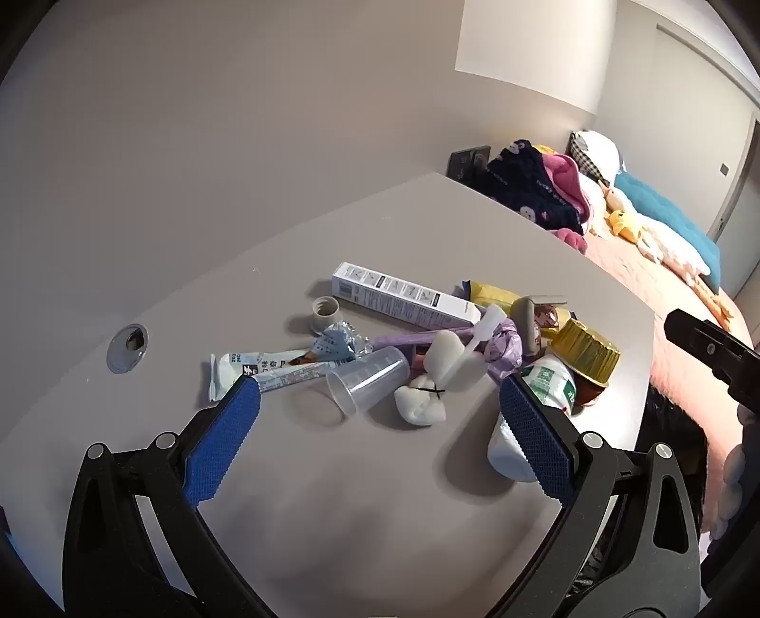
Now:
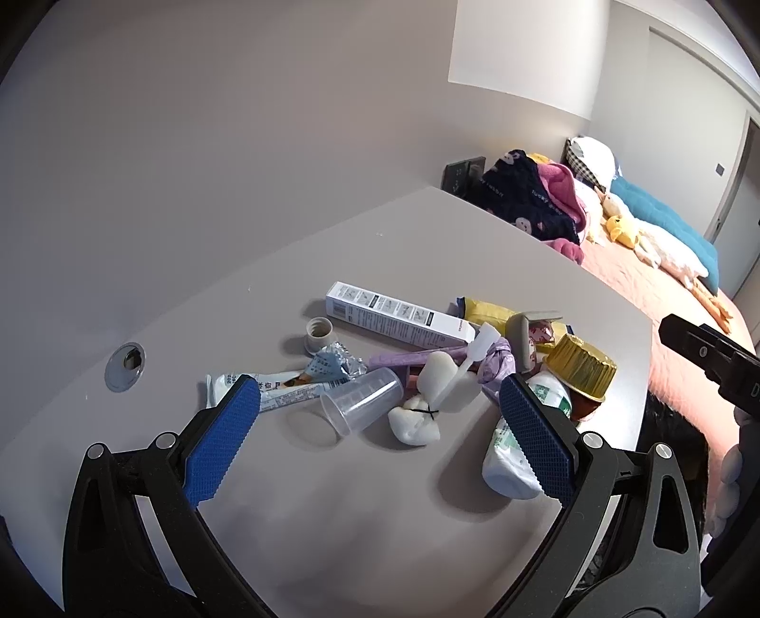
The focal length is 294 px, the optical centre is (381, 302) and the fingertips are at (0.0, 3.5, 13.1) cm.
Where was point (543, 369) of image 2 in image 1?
[547, 352]
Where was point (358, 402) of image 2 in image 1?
[365, 380]
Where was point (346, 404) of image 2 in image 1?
[352, 382]
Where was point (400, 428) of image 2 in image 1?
[406, 408]
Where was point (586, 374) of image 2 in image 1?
[590, 358]
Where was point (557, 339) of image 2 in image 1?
[562, 324]
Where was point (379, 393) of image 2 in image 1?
[385, 372]
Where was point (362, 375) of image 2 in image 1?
[368, 354]
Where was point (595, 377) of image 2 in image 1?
[599, 361]
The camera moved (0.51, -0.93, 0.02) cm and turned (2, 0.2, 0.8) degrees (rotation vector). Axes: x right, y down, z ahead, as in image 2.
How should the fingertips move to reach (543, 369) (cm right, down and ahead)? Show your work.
In image 1: (547, 352)
Lens distortion: too large to triangulate
Depth by eye ≈ 24.3 cm
Right of the camera ≈ 15.4 cm
Down from the camera ≈ 6.3 cm
From the fingertips = (right, down, depth) - fingertips = (15.4, 6.3, 24.3) - (0.0, 3.5, 13.1) = (15.4, 2.8, 11.2) cm
Between the fingers? no
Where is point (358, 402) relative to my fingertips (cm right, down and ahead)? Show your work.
In image 1: (365, 380)
Lens distortion: too large to triangulate
Depth by eye ≈ 20.7 cm
Right of the camera ≈ -1.7 cm
Down from the camera ≈ 7.4 cm
From the fingertips = (right, down, depth) - fingertips = (-1.7, 7.4, 20.7) - (0.0, 3.5, 13.1) = (-1.7, 3.9, 7.6) cm
Between the fingers? no
